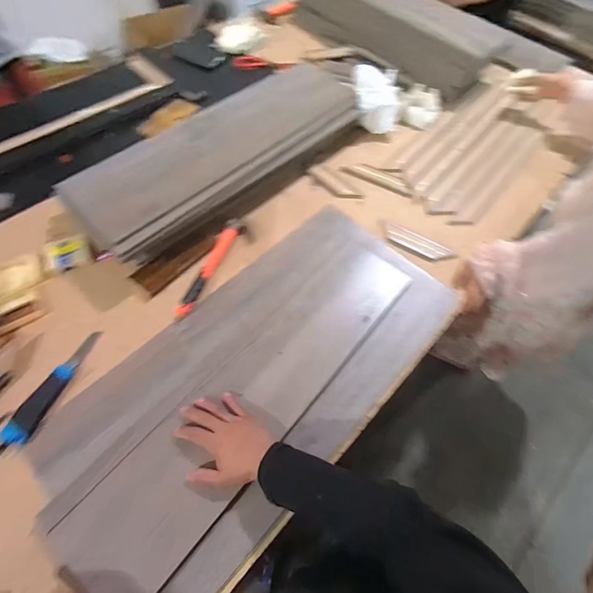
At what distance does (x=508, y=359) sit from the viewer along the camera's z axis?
103.4 cm

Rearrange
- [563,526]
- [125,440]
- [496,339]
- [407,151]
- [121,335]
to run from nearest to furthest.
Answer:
[125,440]
[121,335]
[407,151]
[496,339]
[563,526]

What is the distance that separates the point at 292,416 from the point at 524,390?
5.085 ft

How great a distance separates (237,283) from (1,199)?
0.571 metres

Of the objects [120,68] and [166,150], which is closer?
[166,150]

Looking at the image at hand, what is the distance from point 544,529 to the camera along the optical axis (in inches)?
44.43

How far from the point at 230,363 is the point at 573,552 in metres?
1.727

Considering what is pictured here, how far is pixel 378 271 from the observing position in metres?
0.666

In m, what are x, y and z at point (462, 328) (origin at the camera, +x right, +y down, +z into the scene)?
(0.566, 0.108, 1.053)

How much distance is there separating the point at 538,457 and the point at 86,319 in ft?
6.243

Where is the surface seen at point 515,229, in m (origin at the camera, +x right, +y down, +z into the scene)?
(0.504, -0.153, 0.702)

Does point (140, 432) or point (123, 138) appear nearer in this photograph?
point (140, 432)

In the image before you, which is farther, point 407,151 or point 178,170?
point 407,151

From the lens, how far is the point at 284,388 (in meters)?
0.546

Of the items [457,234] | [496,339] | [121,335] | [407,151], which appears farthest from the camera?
[496,339]

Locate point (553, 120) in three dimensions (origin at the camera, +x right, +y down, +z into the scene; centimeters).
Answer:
(74.1, -50.6, 87.6)

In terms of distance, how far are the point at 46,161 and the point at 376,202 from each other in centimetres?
77.7

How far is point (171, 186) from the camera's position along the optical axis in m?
0.667

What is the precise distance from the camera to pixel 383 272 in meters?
0.665

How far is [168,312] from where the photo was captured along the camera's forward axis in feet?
2.105

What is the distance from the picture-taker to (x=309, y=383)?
557mm

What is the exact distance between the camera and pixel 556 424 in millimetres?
1396

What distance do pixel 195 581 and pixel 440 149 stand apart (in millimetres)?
1021
